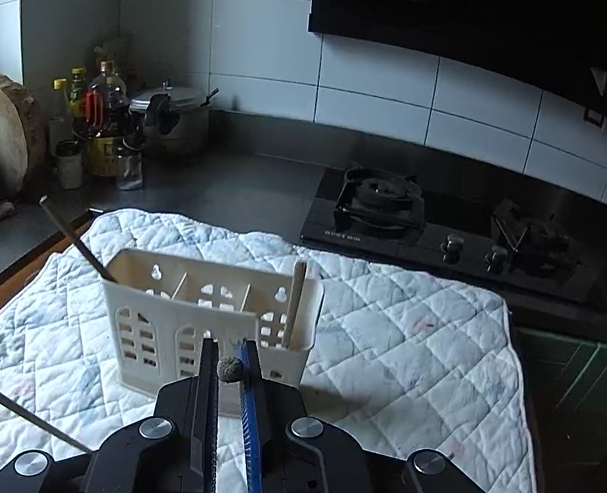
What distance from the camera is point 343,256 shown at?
0.672 m

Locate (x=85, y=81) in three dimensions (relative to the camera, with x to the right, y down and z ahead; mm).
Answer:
(-529, -425, 834)

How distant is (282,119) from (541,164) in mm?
793

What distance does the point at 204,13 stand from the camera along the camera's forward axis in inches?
39.24

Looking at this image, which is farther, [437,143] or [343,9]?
[437,143]

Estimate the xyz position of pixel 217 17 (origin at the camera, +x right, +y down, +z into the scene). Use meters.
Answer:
(-0.220, -0.665, 0.998)

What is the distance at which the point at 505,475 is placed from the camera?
34.4 cm

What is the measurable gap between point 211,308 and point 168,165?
31.16 inches

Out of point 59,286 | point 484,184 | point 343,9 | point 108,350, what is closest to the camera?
point 108,350

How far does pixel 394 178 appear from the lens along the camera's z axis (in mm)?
966

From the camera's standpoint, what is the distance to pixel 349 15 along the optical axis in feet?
2.909

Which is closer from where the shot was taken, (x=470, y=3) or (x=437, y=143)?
(x=470, y=3)

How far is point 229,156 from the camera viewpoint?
110.6 centimetres

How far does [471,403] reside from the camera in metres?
0.428

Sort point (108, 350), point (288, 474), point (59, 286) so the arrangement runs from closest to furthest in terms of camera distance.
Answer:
1. point (288, 474)
2. point (108, 350)
3. point (59, 286)

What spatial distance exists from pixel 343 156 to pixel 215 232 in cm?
56.7

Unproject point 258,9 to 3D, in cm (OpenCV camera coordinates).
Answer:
(-9.6, -66.4, 97.4)

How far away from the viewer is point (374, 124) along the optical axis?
1087mm

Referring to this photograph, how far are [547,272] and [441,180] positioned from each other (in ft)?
1.371

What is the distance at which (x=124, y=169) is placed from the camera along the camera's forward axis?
0.832m

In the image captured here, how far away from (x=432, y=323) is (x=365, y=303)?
0.342 ft
